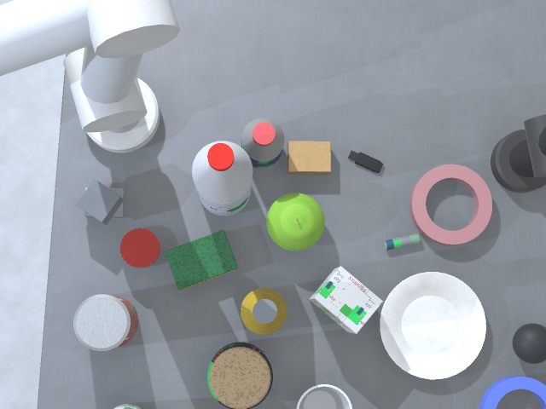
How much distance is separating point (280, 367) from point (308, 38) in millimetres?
479

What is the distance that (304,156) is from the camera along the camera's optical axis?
136.9cm

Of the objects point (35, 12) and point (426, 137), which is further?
point (426, 137)

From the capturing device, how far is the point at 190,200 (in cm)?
138.8

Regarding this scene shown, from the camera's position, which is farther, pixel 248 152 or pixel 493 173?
pixel 493 173

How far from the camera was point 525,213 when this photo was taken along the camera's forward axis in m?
1.403

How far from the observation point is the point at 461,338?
1.373 m

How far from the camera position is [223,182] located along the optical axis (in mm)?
1165

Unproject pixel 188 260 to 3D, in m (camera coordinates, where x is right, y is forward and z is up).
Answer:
(-0.117, 1.347, -0.078)

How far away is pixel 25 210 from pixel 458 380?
3.948ft

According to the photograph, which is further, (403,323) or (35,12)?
(403,323)

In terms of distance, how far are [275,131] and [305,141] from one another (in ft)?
0.293

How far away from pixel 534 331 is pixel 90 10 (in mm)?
772

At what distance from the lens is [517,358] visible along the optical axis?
138.0 centimetres

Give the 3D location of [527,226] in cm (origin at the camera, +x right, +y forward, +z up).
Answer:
(36.9, 140.1, -3.1)

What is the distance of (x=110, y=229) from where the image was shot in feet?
4.527

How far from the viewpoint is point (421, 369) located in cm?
135.8
